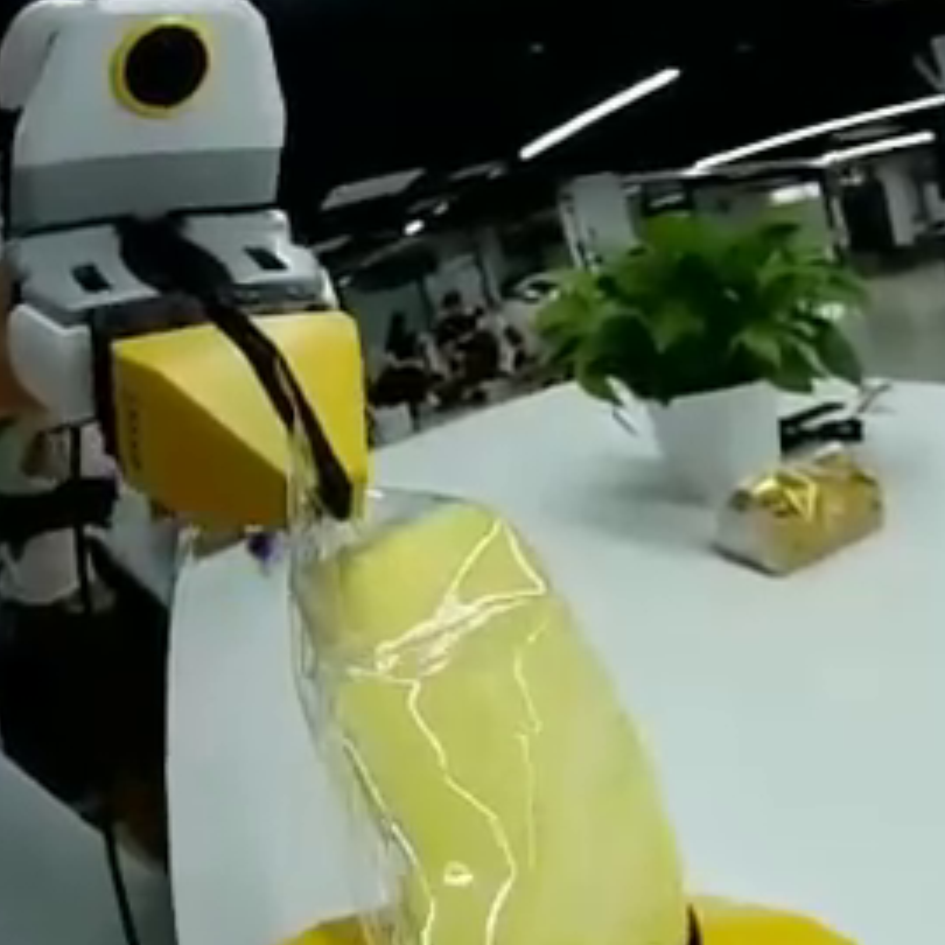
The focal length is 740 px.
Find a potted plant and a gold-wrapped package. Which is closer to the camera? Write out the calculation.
Potted plant: at (715, 316), depth: about 70.6 cm
Gold-wrapped package: at (817, 505), depth: about 60.4 cm
Compare the depths: 60.4 < 70.6
Answer: gold-wrapped package
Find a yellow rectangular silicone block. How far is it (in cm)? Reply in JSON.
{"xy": [498, 925], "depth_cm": 7.8}
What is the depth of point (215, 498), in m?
0.11
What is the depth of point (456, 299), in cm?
549.6
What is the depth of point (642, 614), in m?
0.61
